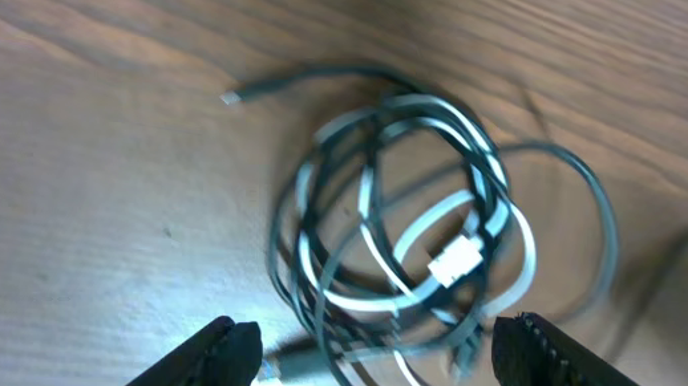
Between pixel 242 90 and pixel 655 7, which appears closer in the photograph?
pixel 242 90

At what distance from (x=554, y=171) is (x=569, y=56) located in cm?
7.2

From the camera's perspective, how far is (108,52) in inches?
8.22

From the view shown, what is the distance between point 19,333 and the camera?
0.209 m

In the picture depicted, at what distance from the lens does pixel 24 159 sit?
8.08 inches

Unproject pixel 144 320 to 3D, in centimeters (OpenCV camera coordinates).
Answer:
(-9.7, 6.2, 21.8)

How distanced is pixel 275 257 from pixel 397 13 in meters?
0.147

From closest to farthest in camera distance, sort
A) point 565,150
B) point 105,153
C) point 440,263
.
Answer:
point 105,153, point 440,263, point 565,150

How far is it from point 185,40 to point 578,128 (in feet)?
0.757

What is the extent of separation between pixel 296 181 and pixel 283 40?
73 millimetres

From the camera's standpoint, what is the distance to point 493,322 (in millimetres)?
253

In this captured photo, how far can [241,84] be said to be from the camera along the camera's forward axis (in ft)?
0.724

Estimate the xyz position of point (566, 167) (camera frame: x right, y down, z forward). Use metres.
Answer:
(0.139, -0.016, 0.259)

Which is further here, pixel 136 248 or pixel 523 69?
pixel 523 69

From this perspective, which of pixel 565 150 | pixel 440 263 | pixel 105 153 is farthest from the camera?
pixel 565 150

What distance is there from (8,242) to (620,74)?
1.146 feet

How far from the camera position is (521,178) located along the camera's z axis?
253mm

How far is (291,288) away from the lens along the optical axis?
0.756 ft

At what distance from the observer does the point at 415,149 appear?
239 mm

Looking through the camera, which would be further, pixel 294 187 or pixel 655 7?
pixel 655 7

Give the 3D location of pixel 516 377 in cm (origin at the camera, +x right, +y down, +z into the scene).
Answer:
(3.6, 3.9, 8.8)

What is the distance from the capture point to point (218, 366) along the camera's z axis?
0.281 feet

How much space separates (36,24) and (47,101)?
34 mm
